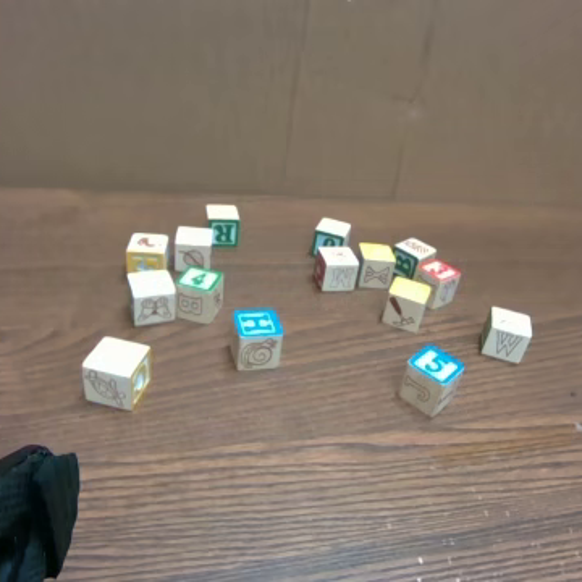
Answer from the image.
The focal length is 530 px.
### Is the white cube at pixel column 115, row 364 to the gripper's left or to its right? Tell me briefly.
Left, judging by the image.

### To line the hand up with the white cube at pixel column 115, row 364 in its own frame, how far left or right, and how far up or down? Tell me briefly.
You'd move 4.6 inches left and 4.1 inches down.

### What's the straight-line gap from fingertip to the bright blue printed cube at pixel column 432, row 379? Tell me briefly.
Looks like 10.3 inches.

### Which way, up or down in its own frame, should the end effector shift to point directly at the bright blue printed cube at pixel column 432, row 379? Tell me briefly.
It's down in the gripper's frame.

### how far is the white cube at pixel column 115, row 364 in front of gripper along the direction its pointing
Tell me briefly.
Looks like 7.5 inches.

